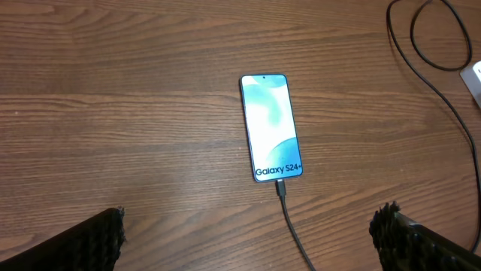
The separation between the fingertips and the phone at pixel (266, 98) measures 288 mm.
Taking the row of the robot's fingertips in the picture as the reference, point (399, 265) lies below it.
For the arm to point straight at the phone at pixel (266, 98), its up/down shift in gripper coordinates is 39 mm down.
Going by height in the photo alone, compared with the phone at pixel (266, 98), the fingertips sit lower.
